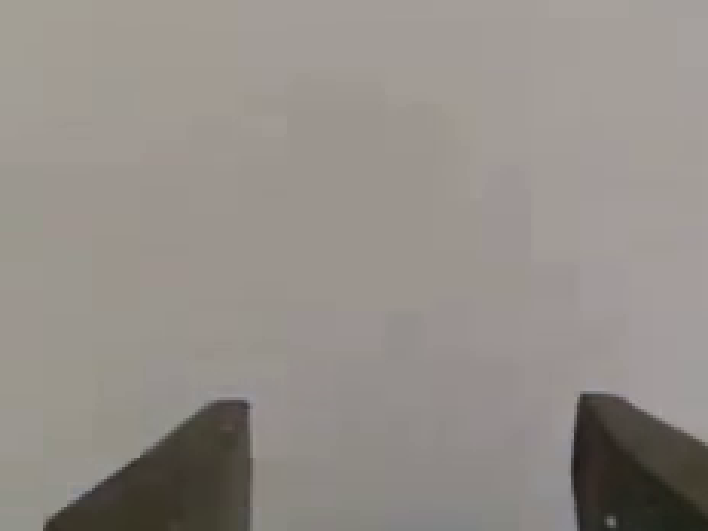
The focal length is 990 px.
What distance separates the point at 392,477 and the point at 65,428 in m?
0.075

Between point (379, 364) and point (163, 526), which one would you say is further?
point (379, 364)

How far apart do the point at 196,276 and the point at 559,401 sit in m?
0.085

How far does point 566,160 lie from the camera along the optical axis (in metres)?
0.218

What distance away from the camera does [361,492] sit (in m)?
0.220

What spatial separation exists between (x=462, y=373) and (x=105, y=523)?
152 millimetres

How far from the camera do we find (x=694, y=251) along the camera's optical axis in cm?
21.6

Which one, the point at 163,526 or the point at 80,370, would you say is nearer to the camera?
the point at 163,526

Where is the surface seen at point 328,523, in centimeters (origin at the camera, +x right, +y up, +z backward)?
(-0.6, -5.7, -22.0)

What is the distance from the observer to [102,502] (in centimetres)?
7.7

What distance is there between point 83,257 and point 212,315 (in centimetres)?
3.3

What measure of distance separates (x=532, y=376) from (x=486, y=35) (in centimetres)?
7.6

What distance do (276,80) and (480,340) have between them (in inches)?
2.90

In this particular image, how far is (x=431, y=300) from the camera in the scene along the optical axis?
22.0cm

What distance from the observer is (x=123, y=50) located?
225 millimetres

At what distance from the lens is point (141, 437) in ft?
0.734

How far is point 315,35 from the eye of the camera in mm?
222

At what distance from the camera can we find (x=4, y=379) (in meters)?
0.226

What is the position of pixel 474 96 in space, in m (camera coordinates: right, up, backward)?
(0.026, 0.037, -0.220)

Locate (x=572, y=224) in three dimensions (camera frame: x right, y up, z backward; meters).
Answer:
(0.048, 0.009, -0.218)
